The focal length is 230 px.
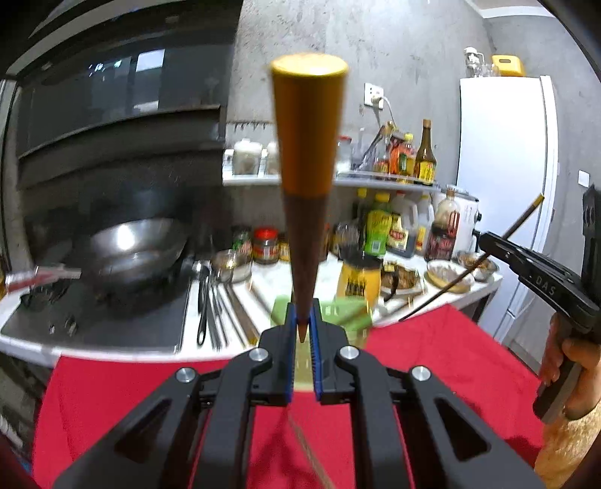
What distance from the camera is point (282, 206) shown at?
0.763 m

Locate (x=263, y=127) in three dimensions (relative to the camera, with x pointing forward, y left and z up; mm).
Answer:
(642, 113, 394)

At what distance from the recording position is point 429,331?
0.459m

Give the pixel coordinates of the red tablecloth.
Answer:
(113, 395)

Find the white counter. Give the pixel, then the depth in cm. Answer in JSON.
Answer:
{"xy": [113, 352], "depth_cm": 31.7}

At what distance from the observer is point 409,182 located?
75.2 centimetres

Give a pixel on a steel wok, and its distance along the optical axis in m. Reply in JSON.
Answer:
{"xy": [132, 248], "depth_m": 0.556}

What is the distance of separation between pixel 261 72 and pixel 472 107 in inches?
39.44

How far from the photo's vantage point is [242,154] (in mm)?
563

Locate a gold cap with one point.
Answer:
(306, 169)

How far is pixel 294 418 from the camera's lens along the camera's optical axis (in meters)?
0.279

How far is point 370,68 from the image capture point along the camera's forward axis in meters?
0.638

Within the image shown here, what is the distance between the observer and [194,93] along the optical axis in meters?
0.486

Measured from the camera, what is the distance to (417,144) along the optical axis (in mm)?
823

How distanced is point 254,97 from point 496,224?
1093 mm

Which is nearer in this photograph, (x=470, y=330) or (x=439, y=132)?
(x=470, y=330)

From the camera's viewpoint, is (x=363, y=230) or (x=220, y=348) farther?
(x=363, y=230)

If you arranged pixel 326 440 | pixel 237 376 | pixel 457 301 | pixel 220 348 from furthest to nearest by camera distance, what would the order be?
pixel 457 301, pixel 220 348, pixel 326 440, pixel 237 376

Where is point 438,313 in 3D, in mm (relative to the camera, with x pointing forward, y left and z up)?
(518, -363, -157)

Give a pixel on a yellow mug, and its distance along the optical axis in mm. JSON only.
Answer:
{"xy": [359, 278], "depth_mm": 474}

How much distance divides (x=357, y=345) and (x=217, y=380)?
25.9 centimetres

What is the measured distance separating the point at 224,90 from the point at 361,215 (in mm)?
627
